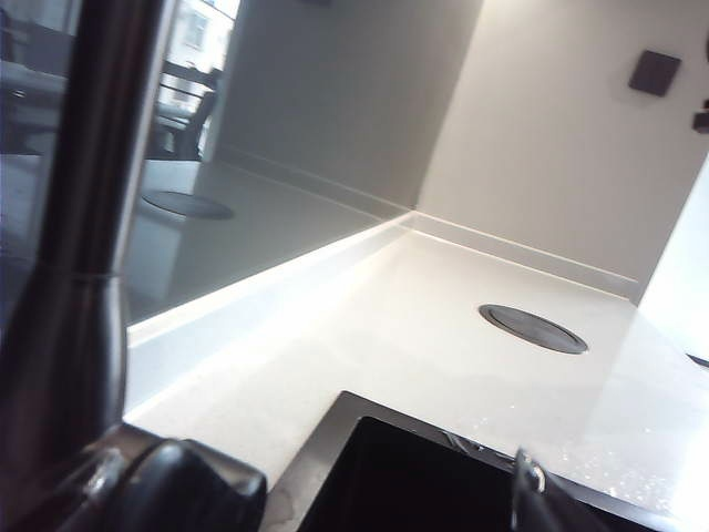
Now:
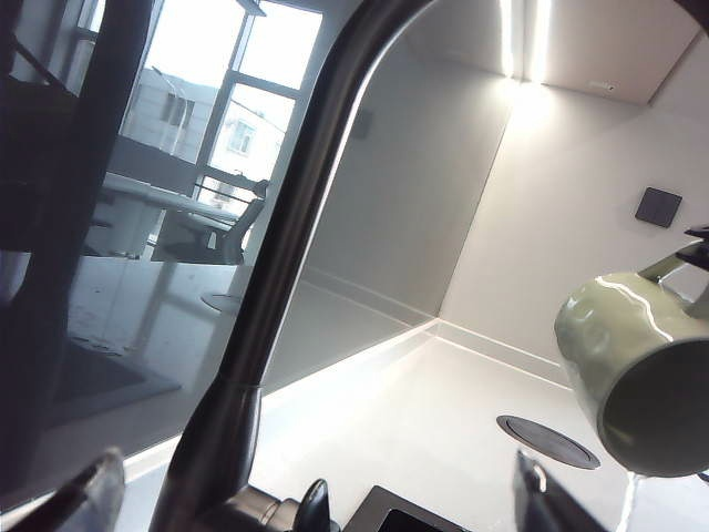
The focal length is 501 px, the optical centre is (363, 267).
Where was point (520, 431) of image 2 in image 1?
[502, 319]
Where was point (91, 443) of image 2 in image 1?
out of view
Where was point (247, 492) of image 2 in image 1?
[120, 434]
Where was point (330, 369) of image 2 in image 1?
[289, 266]
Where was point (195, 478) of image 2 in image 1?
[25, 418]
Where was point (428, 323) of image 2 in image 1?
[403, 216]
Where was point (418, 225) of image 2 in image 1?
[387, 98]
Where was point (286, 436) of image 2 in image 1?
[238, 342]
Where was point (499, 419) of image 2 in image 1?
[481, 309]
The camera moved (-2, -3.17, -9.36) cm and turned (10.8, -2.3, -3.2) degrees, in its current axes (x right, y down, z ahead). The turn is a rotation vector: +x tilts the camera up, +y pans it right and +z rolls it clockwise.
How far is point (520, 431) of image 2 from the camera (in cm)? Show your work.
Same point in image 1: (502, 319)
Lens distortion: small
With the camera's turn undone = (502, 319) rotated by (-10.8, 2.3, 3.2) degrees = (524, 428)
Disparity in x = 524 - 520 = 4 px, too small to triangulate
Depth ≈ 82.9 cm
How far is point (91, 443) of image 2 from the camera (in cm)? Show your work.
Same point in image 1: out of view, so can't triangulate
Depth ≈ 30.2 cm
